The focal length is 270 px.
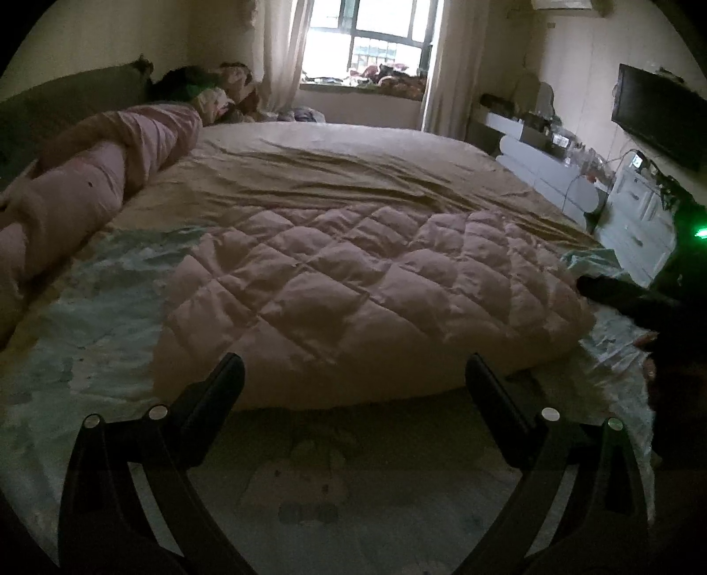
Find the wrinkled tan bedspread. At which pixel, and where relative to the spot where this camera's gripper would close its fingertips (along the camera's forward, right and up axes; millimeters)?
[336,177], offset (559, -45, 312)

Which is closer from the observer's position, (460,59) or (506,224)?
(506,224)

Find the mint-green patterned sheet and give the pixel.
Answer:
(89, 319)

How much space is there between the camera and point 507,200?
0.73 m

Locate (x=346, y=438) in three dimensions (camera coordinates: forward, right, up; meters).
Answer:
(0.227, -0.006, -0.148)

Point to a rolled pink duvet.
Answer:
(89, 190)

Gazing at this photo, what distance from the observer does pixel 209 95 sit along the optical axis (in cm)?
124.4

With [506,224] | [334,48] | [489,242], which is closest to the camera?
[489,242]

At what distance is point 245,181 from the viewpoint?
64.8 cm

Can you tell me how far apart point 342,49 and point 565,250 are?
311.9cm

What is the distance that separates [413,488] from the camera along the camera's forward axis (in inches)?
7.45

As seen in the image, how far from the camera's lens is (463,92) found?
2.02 metres

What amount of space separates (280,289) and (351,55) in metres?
3.28

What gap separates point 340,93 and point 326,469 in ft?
8.97

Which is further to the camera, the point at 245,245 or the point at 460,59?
the point at 460,59

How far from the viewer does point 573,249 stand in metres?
0.55

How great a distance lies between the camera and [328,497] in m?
0.18

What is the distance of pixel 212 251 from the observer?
28.7cm

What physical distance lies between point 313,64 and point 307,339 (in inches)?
126.33

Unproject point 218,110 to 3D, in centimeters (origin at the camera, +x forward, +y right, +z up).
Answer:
(134.4, -86.8, 110.5)

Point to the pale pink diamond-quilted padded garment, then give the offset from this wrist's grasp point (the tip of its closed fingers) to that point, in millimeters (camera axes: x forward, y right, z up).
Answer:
[354, 301], offset (111, 1, 17)
